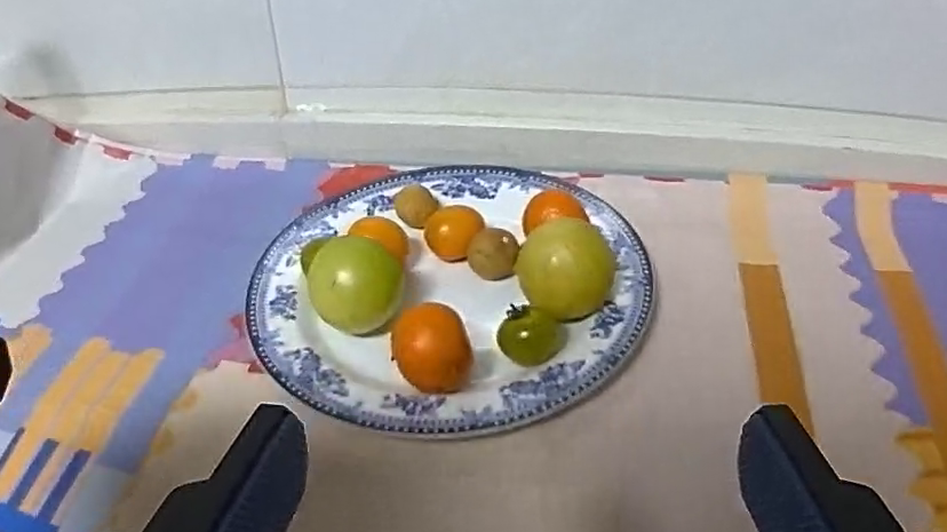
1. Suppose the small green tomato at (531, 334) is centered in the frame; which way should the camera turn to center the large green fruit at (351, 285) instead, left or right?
left
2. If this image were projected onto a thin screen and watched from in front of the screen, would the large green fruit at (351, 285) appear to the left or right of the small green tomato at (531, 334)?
left
